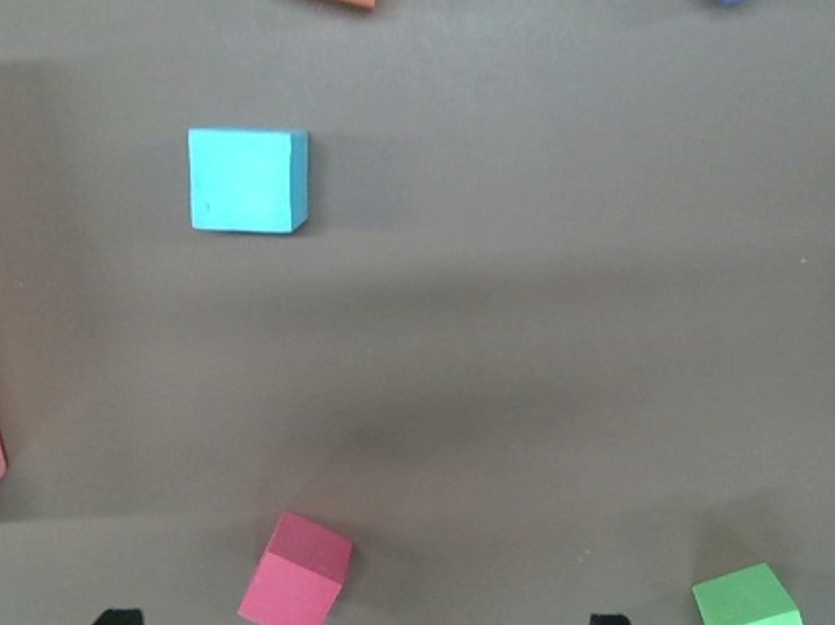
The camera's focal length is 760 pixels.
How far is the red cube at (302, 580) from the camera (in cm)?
53.6
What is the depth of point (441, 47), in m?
0.481
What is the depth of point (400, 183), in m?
0.506
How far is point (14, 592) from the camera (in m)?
0.610
